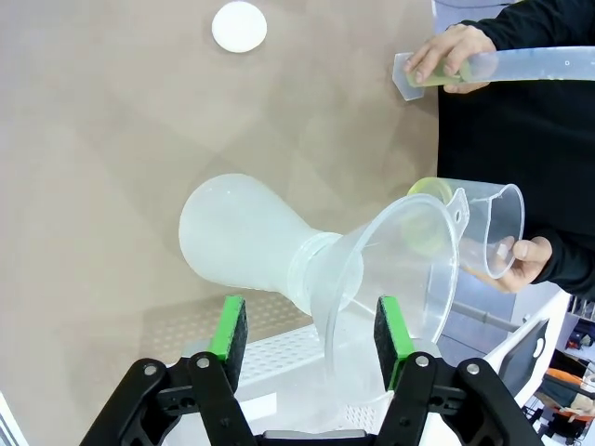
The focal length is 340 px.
The estimated depth of the funnel at (399,280) from the camera is 17.7 cm.
The range from the camera to the white disc at (239,24) is 28.0 cm.
The distance between the lens and the spot at pixel (386,100) is 40.1 cm.
The spot at pixel (100,43) is at a depth of 22.6 cm.
The distance between the camera and the spot at pixel (450,46) comes out to 31.9 cm.
Measured in 3D, the distance from the white disc at (239,24) to the funnel at (399,280) is 27.4 cm.
